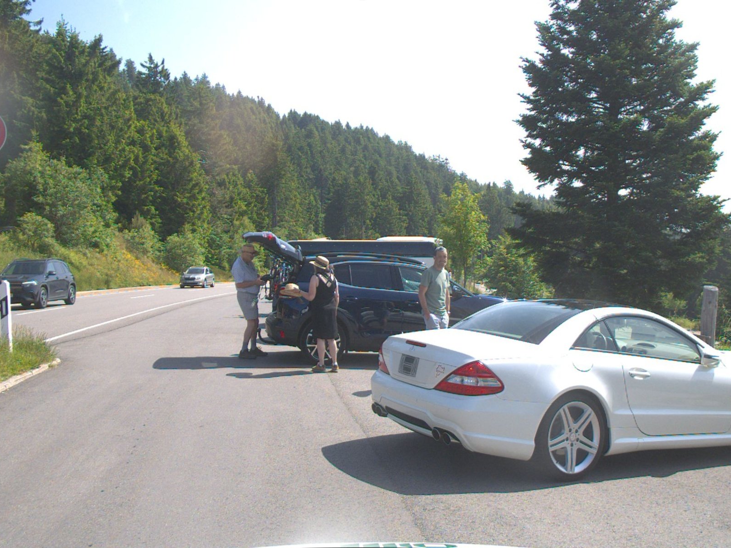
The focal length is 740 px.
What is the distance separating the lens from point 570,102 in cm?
2003

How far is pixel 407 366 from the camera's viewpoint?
606cm

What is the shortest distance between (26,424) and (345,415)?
3.07 meters

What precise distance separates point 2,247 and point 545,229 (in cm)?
3419

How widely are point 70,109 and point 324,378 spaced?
53.7m

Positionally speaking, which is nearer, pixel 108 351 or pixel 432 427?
pixel 432 427

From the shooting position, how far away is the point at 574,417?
551cm

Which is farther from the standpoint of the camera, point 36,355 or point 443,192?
point 443,192

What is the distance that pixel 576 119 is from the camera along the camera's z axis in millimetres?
19575

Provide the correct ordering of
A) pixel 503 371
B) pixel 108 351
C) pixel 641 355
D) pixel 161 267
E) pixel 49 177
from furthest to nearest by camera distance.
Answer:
pixel 161 267
pixel 49 177
pixel 108 351
pixel 641 355
pixel 503 371

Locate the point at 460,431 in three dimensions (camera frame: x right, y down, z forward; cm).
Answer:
(69, 110, 542)

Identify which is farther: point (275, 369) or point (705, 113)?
point (705, 113)

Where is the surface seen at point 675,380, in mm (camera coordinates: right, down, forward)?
(2524, 826, 6047)

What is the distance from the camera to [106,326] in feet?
56.2

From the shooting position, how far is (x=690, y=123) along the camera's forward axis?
1828 cm

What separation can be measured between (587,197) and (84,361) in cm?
1288

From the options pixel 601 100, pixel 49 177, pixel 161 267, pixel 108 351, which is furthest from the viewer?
pixel 161 267

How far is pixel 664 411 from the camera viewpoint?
19.6 feet

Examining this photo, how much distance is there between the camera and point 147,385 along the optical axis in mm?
9190

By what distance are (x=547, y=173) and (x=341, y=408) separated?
44.9ft

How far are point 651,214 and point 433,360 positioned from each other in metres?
14.3

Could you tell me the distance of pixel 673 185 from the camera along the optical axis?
1835 cm

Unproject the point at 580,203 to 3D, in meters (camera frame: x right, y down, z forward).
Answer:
(5.73, -1.78, 19.68)
